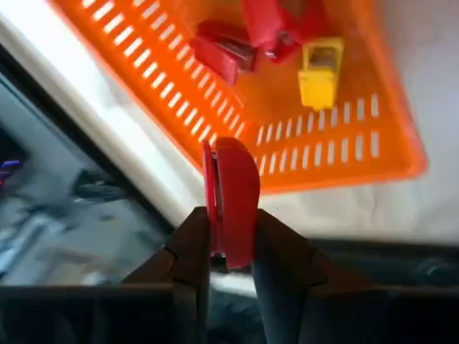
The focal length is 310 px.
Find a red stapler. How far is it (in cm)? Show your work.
Position in the image: (230, 203)
Opposite edges: (229, 136), (237, 268)
Apparent size = √((237 − 229)² + (268 − 136)²) = 132 px
True size ≈ 4.0 cm
Depth = focal length × true size ÷ apparent size = 310 × 4.0 ÷ 132 = 9.4 cm
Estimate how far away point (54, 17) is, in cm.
21.9
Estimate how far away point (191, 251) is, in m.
0.073
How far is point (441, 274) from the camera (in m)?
0.235
